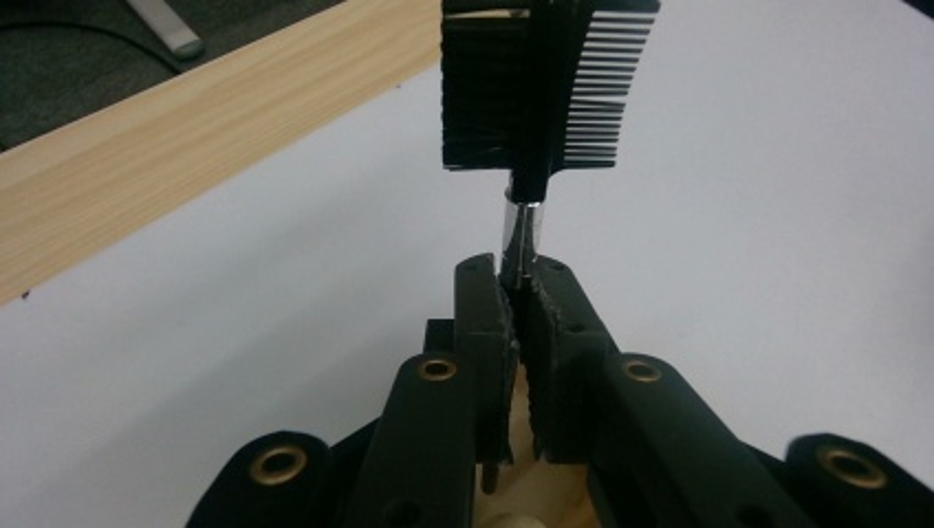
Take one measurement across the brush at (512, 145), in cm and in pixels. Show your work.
Physical size: about 3.2 cm
Endpoints: (443, 145), (615, 145)
Size in pixels = 615 - 443 = 172 px
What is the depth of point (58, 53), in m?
1.03
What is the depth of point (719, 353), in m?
0.23
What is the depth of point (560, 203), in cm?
25.7
